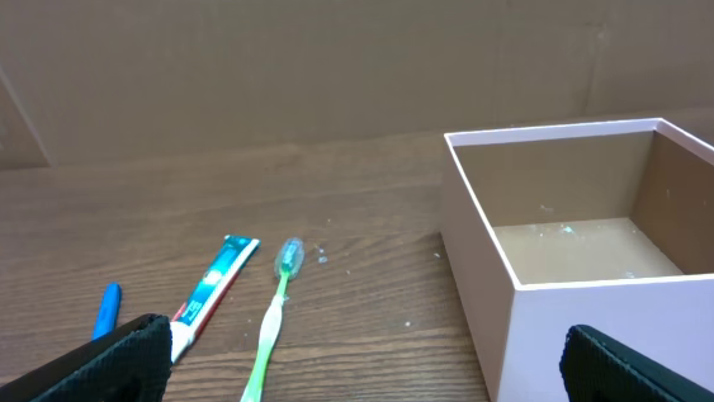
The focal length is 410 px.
The range from the camera to the surface at x=492, y=222 is 395 millimetres.
The surface at x=360, y=356 is at a depth of 288 millimetres.
By my estimate, the surface at x=445, y=25 is 541 millimetres from the camera.
Ranking the surface at x=681, y=249 and the surface at x=201, y=60 by depth, the farther comes out as the surface at x=201, y=60.
Looking at the surface at x=222, y=365 and the surface at x=425, y=24, the camera sits closer to the surface at x=222, y=365.
The direct distance between the surface at x=445, y=25 and the surface at x=360, y=356 works out to 441 millimetres.
